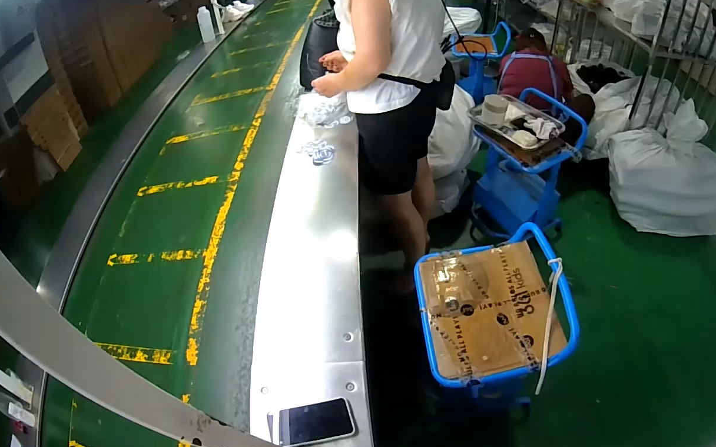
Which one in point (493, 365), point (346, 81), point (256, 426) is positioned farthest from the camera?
point (346, 81)

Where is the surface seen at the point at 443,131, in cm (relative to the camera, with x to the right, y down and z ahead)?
(37.0, -41.0, 154.1)

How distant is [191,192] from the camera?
110.8 cm

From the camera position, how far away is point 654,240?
5.067 feet

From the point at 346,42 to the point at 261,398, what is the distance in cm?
89.9

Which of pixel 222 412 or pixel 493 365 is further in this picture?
pixel 493 365

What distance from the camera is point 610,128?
1.530 metres

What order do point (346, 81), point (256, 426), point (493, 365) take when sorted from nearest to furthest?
point (256, 426)
point (493, 365)
point (346, 81)

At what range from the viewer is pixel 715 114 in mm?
1400

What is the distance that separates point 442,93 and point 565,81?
1066 millimetres

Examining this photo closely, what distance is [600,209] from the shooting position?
1669 mm

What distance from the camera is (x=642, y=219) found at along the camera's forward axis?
4.799 feet

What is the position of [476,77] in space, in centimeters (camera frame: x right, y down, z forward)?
(64.3, -83.7, 186.8)

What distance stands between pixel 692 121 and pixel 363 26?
1622 millimetres

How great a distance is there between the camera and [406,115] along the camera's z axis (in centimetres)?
101.7

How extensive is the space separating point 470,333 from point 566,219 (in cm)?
128.3

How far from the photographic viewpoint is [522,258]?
2.912 ft

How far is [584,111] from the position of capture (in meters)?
1.608

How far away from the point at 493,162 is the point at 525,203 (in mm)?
266

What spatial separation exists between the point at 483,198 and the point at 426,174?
17.35 inches

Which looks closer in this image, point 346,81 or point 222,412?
point 222,412

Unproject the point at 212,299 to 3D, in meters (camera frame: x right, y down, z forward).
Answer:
(-0.366, 0.184, 0.831)
